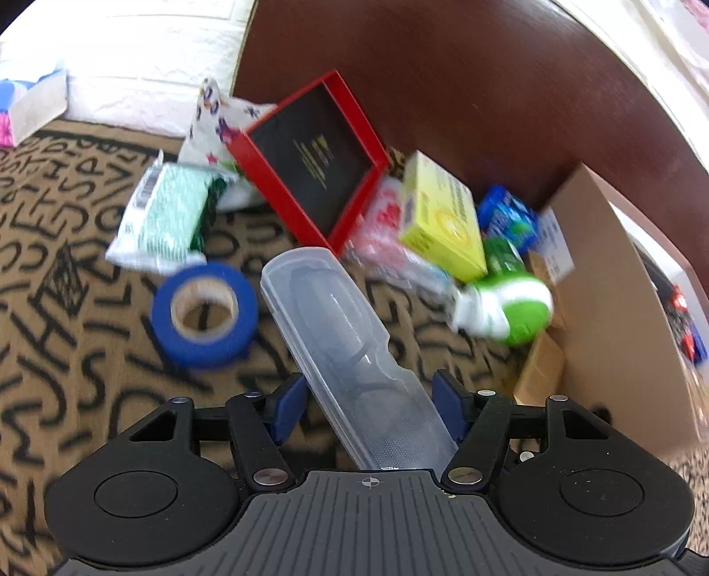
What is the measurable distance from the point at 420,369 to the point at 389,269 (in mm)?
73

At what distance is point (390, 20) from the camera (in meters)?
0.194

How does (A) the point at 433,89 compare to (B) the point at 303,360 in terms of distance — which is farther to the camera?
(A) the point at 433,89

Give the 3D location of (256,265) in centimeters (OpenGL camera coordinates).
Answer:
(-6.9, 2.2, -19.7)

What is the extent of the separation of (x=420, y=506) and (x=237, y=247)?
7.43 inches

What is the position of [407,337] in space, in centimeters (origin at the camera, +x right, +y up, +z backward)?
(2.5, -2.3, -21.2)

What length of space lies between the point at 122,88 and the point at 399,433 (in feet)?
1.365

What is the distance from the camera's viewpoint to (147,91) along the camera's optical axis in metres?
0.240

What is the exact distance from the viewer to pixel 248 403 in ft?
0.307

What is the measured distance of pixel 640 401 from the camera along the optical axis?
15.3 centimetres

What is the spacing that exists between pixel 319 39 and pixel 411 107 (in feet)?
0.337

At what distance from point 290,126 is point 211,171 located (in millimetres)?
64

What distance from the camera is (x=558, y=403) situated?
0.290 ft

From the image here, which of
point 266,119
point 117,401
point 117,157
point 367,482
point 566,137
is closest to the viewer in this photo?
point 367,482

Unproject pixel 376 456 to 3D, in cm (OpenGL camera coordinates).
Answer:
(0.4, -6.4, -12.7)

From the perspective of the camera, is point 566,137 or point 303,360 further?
point 566,137

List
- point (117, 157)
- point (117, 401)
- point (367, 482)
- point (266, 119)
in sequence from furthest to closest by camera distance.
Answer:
point (117, 157) → point (266, 119) → point (117, 401) → point (367, 482)

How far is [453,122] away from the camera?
0.262 meters

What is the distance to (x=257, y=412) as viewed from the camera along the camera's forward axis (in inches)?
3.68

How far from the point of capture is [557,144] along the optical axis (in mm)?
259

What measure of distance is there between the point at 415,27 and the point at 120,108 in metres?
0.324

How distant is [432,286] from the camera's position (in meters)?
0.235

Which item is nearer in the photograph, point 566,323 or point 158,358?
point 158,358
